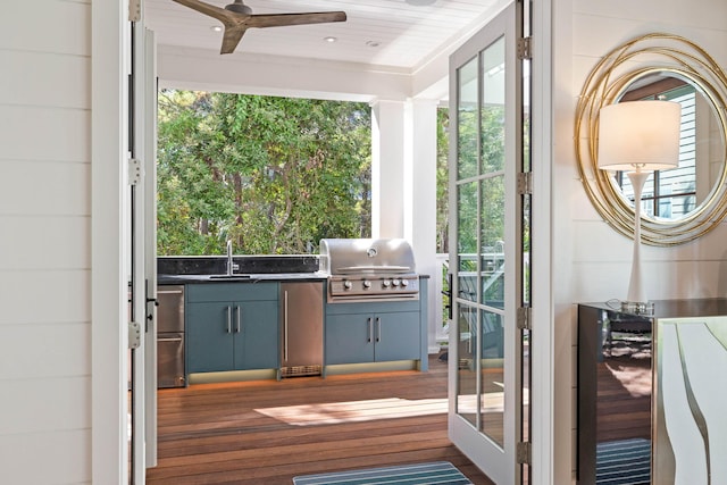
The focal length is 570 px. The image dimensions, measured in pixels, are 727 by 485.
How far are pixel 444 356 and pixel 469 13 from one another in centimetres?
313

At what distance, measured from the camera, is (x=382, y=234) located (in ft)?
18.3

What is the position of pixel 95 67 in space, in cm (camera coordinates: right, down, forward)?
(-86, -56, 183)

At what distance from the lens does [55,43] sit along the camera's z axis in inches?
71.4

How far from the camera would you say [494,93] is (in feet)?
9.21

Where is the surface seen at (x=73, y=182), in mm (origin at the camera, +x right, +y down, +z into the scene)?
(-942, -195, 1838)

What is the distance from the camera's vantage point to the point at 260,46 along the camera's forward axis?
16.1 feet

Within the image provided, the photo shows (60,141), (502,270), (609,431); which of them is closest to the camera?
(60,141)

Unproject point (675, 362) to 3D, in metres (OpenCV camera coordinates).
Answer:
(1.12, 0.43, 2.03)

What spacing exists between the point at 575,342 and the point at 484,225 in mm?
783

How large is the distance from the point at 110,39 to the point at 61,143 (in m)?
0.37

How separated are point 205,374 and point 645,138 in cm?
378

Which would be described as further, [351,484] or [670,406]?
[351,484]

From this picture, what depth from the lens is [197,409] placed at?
4.00m

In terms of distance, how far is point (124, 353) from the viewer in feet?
6.26

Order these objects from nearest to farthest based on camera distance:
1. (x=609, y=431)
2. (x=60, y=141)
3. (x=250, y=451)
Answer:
1. (x=60, y=141)
2. (x=609, y=431)
3. (x=250, y=451)

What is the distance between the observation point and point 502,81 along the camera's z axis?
107 inches

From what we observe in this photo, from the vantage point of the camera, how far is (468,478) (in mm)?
2850

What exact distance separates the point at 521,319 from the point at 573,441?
540mm

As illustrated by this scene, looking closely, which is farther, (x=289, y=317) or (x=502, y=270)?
(x=289, y=317)

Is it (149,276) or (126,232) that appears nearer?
(126,232)

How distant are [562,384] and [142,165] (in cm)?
201

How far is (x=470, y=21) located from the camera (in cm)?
425
